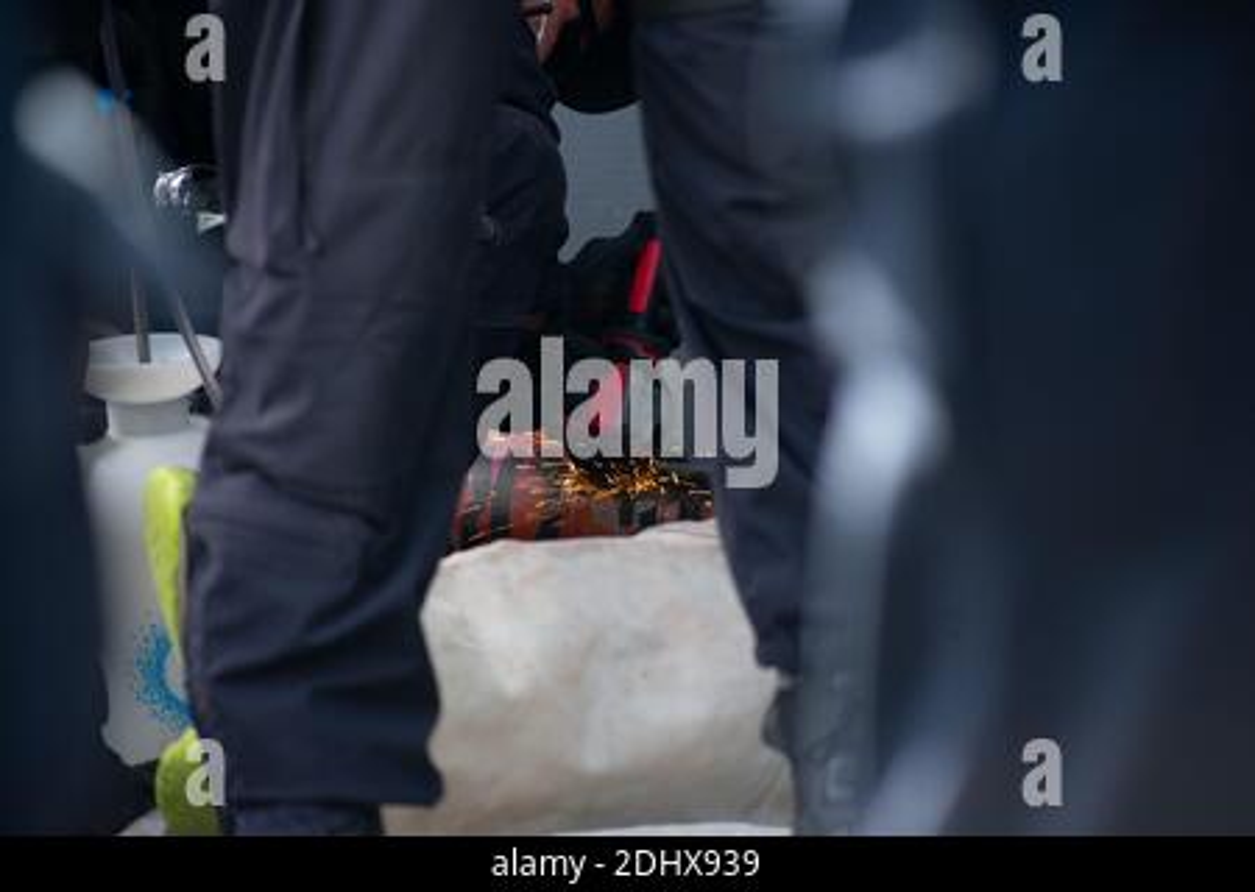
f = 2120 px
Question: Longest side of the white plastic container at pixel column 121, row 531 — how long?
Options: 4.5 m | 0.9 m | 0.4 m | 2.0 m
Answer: 0.4 m

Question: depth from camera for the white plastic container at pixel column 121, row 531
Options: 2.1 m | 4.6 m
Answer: 2.1 m

